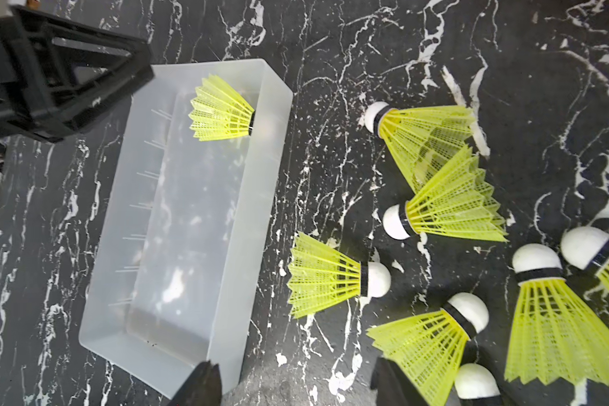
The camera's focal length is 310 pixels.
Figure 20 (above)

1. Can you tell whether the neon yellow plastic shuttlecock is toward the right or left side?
right
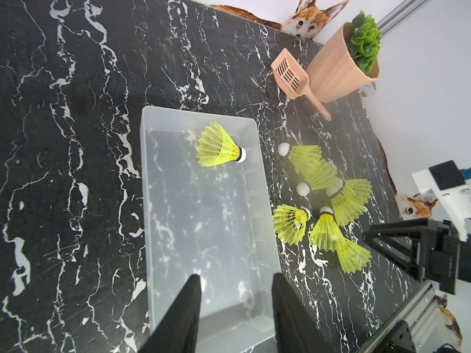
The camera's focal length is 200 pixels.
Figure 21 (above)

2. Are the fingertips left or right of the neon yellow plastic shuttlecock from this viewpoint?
left
